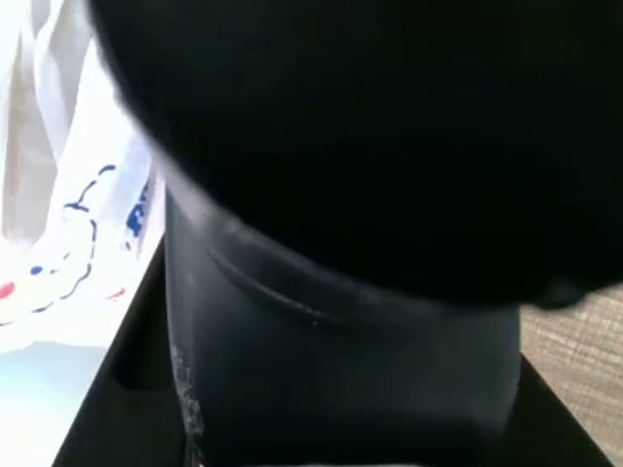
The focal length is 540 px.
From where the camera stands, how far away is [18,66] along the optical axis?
33.1cm

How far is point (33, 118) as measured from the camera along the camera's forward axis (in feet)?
1.104

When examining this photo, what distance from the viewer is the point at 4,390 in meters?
1.285

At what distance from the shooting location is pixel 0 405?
128.5cm

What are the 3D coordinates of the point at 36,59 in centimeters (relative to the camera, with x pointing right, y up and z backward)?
(-17.6, 11.2, -32.7)

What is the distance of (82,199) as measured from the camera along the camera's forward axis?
0.778ft

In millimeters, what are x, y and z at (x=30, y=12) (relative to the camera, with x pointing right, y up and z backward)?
(-181, 143, -328)

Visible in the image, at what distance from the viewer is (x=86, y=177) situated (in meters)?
0.236

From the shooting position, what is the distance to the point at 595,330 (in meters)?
0.233

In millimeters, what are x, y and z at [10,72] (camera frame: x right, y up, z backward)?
(-197, 106, -331)

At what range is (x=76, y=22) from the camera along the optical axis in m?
0.323

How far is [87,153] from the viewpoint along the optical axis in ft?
0.769
